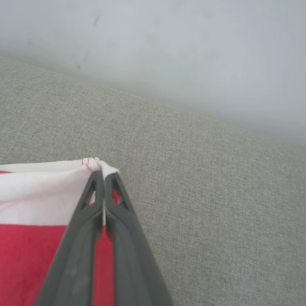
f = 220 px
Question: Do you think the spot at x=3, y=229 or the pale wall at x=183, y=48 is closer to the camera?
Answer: The spot at x=3, y=229

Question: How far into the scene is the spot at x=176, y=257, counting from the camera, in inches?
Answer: 6.5 in

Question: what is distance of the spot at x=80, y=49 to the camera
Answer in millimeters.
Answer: 369 mm

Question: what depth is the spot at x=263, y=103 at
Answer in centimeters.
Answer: 40.0 cm

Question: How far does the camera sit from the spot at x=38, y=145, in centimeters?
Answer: 18.6 cm

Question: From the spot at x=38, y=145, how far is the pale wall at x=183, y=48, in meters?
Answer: 0.263 m

